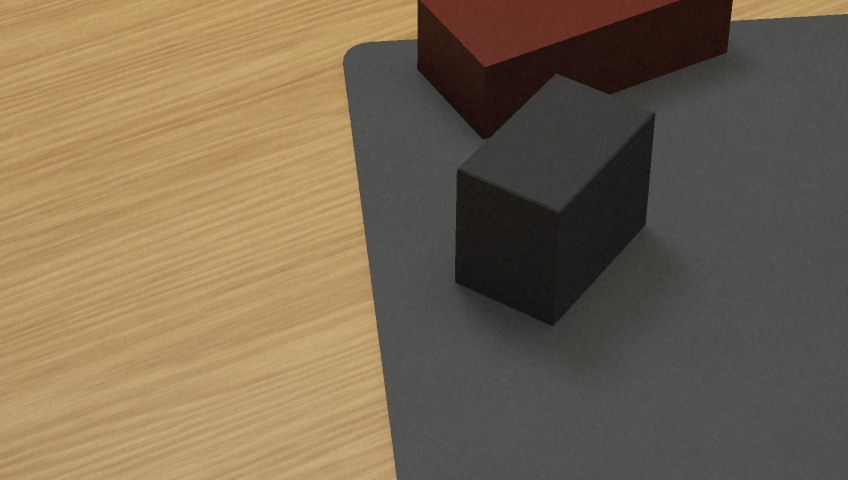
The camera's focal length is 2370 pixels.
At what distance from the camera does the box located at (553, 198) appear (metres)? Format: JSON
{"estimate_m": 0.934}
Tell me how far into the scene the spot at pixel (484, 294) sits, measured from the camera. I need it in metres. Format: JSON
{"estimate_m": 0.982}
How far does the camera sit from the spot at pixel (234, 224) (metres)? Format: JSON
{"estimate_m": 1.020}
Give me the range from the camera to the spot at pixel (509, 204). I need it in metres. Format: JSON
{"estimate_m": 0.942}
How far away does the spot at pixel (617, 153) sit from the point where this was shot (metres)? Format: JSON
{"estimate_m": 0.957}
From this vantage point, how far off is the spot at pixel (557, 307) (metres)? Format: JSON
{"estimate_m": 0.965}
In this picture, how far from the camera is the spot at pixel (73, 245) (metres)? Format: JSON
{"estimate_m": 1.010}
